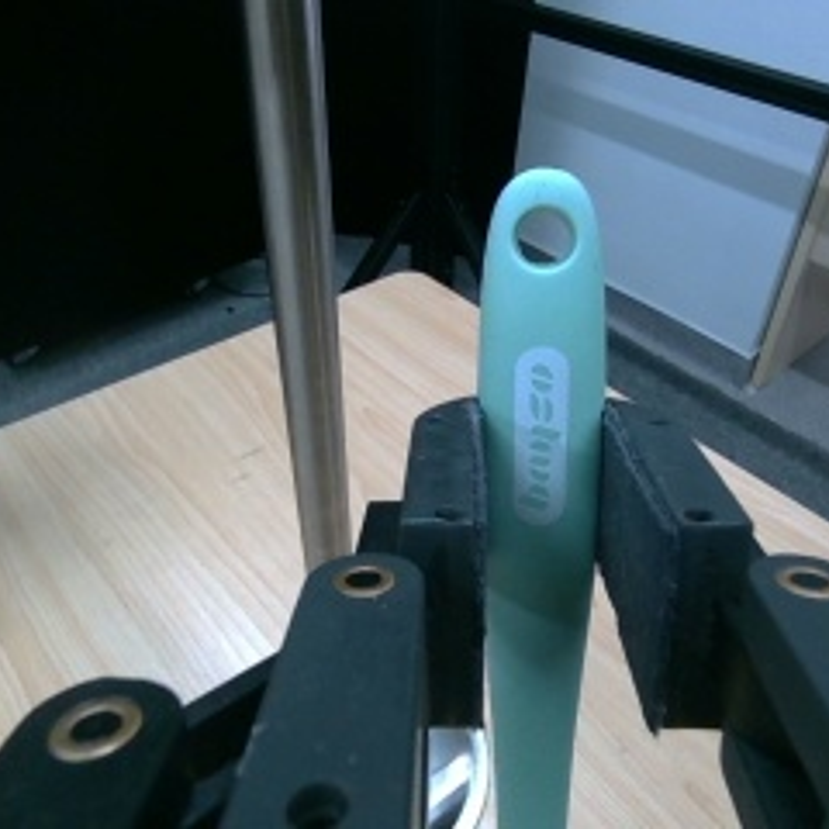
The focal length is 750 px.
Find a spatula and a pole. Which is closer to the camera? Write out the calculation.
Spatula: pixel (540, 454), depth ≈ 10.1 cm
Pole: pixel (302, 260), depth ≈ 20.1 cm
Depths: 10.1 < 20.1
Closer: spatula
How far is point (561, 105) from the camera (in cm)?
169.9
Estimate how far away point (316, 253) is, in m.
0.202
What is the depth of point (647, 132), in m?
1.566
